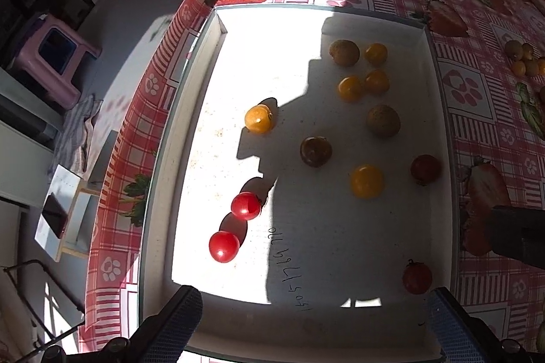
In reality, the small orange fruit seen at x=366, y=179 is 24 millimeters wide.
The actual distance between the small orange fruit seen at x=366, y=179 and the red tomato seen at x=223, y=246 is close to 106 millimeters.
